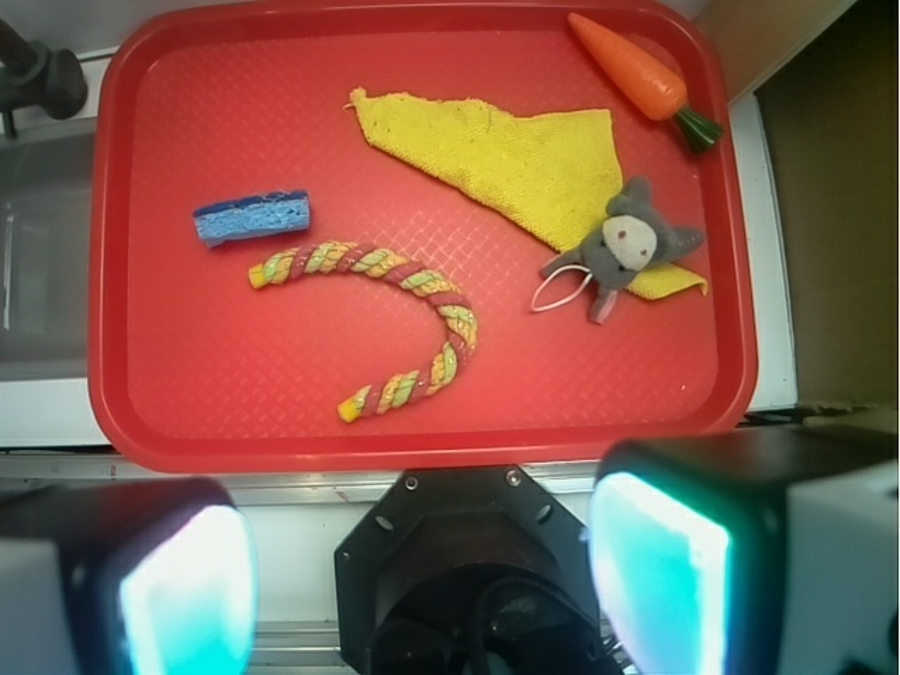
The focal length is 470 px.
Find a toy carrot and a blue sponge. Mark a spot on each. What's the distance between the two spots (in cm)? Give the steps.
Toy carrot: pixel (641, 78), depth ≈ 28.2 cm
Blue sponge: pixel (252, 217), depth ≈ 26.4 cm
Difference in the image plane ≈ 25.5 cm
Depth difference = 28.2 − 26.4 = 1.8 cm
Straight-line distance = √(difference in the image plane² + depth difference²) = √(25.5² + 1.8²) = 25.6 cm
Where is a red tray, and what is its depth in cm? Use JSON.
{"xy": [139, 281], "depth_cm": 28.3}
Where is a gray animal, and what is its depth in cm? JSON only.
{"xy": [629, 249], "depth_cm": 24.8}
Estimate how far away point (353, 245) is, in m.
0.28
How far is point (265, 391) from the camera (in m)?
0.28
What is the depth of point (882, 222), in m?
0.23
